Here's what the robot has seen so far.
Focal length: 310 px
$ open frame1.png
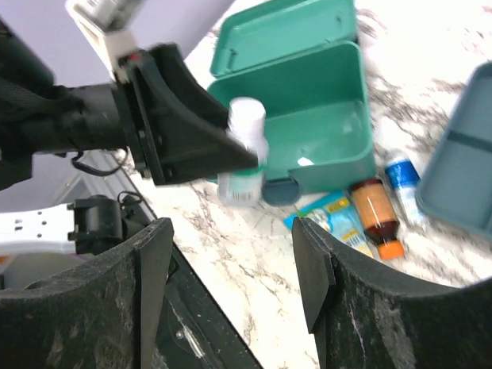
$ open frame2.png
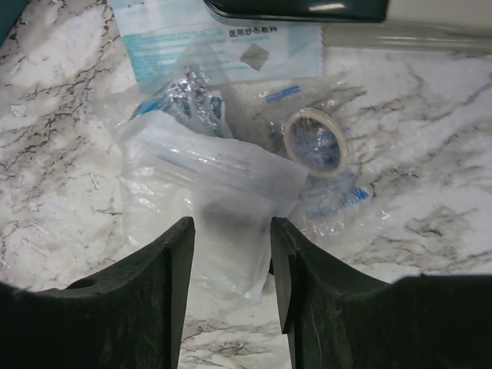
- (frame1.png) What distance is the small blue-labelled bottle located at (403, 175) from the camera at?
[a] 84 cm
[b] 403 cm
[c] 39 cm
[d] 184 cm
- [c] 39 cm
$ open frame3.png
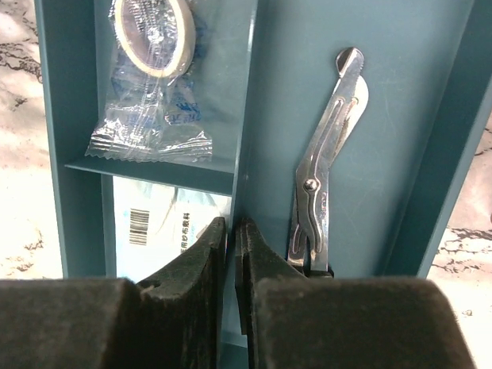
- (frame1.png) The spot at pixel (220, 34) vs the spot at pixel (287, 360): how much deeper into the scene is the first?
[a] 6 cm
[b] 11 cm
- [b] 11 cm
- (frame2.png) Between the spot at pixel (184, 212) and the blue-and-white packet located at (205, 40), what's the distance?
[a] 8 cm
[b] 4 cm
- [a] 8 cm
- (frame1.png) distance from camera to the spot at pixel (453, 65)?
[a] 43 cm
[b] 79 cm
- [a] 43 cm
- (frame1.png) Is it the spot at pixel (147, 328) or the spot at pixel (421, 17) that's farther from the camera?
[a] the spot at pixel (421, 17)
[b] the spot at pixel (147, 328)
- [a] the spot at pixel (421, 17)
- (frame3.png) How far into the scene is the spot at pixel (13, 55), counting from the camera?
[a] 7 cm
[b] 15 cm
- [b] 15 cm
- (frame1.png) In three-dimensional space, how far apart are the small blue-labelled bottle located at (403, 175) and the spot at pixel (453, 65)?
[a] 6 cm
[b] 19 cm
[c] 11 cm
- [b] 19 cm
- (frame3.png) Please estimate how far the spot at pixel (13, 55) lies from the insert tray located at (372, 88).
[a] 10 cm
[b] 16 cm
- [b] 16 cm
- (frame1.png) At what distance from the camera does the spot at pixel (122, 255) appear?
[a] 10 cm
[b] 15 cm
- [a] 10 cm
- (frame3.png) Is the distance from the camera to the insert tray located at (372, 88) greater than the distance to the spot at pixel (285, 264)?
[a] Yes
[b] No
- [a] Yes
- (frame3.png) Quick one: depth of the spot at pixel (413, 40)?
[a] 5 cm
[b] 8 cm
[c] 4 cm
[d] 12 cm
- [d] 12 cm
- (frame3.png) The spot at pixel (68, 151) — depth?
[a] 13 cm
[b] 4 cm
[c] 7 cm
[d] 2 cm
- [a] 13 cm
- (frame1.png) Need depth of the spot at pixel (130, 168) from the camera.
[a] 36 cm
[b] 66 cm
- [b] 66 cm
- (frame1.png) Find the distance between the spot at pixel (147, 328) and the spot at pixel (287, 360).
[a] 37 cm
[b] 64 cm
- [a] 37 cm
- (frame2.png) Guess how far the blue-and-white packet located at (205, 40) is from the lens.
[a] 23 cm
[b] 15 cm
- [b] 15 cm
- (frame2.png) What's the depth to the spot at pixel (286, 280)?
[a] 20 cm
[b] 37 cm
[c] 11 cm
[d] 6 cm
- [c] 11 cm
